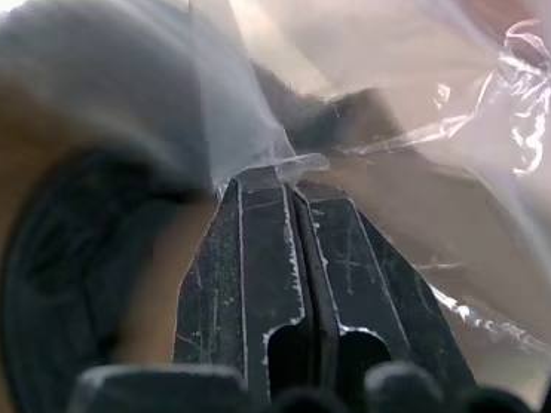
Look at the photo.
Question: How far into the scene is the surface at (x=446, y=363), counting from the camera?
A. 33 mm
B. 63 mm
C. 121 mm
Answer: B.

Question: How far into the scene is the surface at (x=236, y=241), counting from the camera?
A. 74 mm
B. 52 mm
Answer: A.

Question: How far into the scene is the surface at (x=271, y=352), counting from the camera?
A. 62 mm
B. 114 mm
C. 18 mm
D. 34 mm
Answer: A.

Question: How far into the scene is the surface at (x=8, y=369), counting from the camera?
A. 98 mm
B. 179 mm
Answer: B.

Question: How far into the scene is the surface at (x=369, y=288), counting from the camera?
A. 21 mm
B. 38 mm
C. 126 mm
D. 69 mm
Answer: D.

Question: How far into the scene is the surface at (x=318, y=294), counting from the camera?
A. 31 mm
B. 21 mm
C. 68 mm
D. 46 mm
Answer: C.

